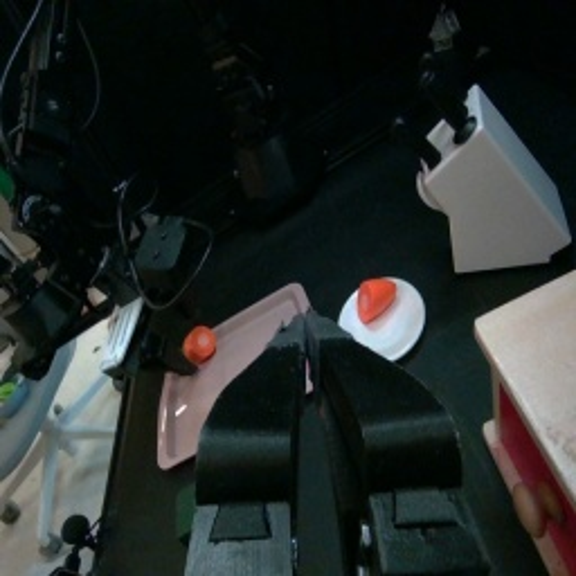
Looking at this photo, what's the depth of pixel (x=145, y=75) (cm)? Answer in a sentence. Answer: Pixel (x=145, y=75) lies at roughly 67.0 centimeters from the camera.
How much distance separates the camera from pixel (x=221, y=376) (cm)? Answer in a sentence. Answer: Pixel (x=221, y=376) sits 50.7 centimeters from the camera.
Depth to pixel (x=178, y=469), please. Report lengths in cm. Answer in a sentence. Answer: The z-distance from the camera to pixel (x=178, y=469) is 44.8 centimeters.
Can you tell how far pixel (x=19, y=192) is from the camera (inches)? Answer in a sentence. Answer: Pixel (x=19, y=192) sits 14.6 inches from the camera.
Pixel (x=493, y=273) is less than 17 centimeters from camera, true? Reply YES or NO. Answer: NO.
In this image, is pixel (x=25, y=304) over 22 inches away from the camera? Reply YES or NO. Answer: NO.
